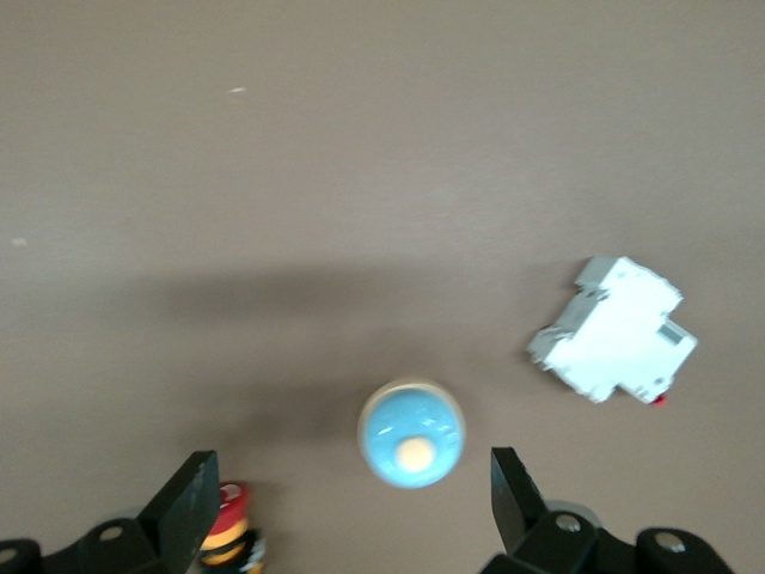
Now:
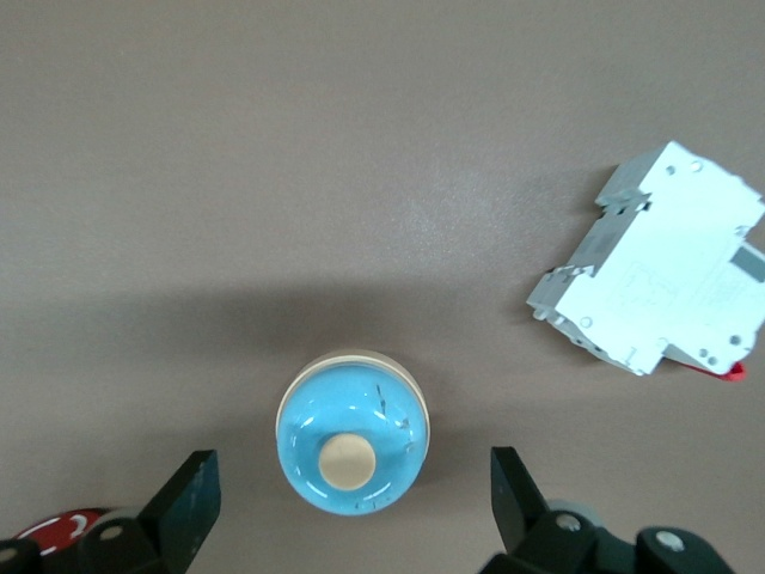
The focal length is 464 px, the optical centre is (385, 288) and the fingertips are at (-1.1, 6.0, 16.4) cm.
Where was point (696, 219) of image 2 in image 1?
[636, 305]
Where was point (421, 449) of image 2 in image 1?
[459, 447]
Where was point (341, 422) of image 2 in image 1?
[410, 429]
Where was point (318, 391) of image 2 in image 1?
[395, 407]
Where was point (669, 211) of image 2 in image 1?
[620, 300]
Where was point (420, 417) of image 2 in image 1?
[458, 427]
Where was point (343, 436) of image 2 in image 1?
[412, 438]
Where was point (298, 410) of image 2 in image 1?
[380, 419]
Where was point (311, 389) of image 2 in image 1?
[390, 405]
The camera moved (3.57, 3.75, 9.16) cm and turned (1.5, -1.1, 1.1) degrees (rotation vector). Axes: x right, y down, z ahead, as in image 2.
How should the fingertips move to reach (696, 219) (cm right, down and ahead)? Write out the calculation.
Match in image 1: (636, 305)
Lens distortion: small
With the camera's turn undone = (636, 305) rotated by (-1.5, 1.1, -1.1) degrees = (648, 312)
Shift in y = 312 - 219 = 93 px
Pixels from centre = 312 - 288 = 24 px
Depth = (focal length · move down - pixels from centre · move ahead) / shift = (464 · 3.75 - 24 · 9.16) / 93 = (1740 - 219.84) / 93 = 1520.16 / 93 = 16.3 cm
Right of the camera ≈ 11.1 cm
Down from the camera ≈ -2.5 cm
From the fingertips = (right, down, depth) - fingertips = (11.1, -2.5, 16.3) - (-1.1, 6.0, 16.4) = (12.2, -8.5, -0.1) cm
Would the fingertips close on that exact spot? no
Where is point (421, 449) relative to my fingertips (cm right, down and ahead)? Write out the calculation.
Match in image 1: (459, 447)
Lens distortion: small
With the camera's turn undone = (459, 447) rotated by (-1.5, 1.1, -1.1) degrees = (472, 460)
Shift in x = 472 - 421 = 51 px
Pixels from centre = 472 - 385 = 87 px
Depth = (focal length · move right - pixels from centre · move ahead) / shift = (464 · 3.57 - 87 · 9.16) / 51 = (1656.48 - 796.92) / 51 = 859.56 / 51 = 16.9 cm
Right of the camera = (x - centre x) · depth / focal length = (421 - 385) · 16.9 / 464 = 1.3 cm
Down from the camera = (y - centre y) · depth / focal length = (449 - 288) · 16.9 / 464 = 5.9 cm
From the fingertips = (right, down, depth) - fingertips = (1.3, 5.9, 16.9) - (-1.1, 6.0, 16.4) = (2.4, -0.1, 0.5) cm
Would the fingertips close on that exact spot? maybe
